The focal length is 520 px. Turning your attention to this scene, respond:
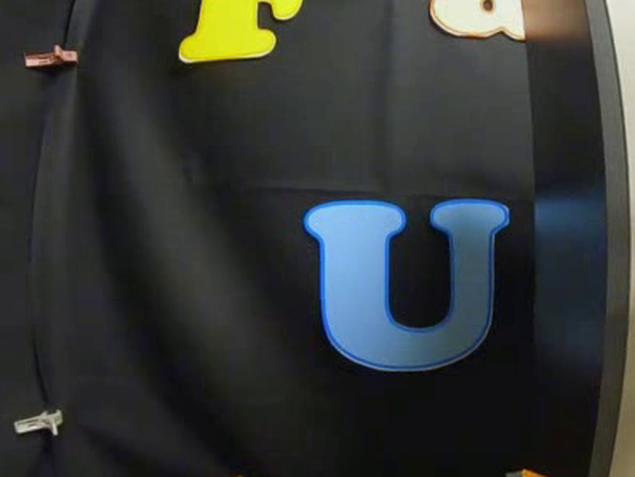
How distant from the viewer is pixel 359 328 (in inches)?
30.98

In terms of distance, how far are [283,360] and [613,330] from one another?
0.584m

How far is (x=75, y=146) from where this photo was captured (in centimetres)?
84.8

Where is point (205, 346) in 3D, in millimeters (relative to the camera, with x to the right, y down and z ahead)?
(-191, 204, 831)

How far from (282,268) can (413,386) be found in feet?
0.981

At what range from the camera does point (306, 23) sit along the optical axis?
0.832 metres

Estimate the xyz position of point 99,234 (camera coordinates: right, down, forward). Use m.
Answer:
(-0.387, -0.009, 0.850)

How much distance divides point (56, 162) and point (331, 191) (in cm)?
50.2

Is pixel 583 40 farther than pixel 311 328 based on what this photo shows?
No

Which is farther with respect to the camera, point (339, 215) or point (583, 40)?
point (339, 215)

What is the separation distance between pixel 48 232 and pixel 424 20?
773 mm

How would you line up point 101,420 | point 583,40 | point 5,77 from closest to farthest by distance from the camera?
point 583,40
point 5,77
point 101,420

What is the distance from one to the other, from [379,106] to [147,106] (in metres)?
0.410

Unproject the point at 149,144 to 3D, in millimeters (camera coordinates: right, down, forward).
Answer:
(-295, -183, 846)

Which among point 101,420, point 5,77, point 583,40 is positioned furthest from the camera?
point 101,420

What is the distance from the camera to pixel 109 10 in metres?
0.872

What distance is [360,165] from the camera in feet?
2.626

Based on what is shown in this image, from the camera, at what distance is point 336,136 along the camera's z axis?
0.810 metres

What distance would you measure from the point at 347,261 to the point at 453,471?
43.5cm

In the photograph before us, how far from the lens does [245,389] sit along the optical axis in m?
0.820

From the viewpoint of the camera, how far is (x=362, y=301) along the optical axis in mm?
788

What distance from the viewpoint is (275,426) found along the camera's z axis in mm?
809

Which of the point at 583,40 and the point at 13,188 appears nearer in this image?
the point at 583,40
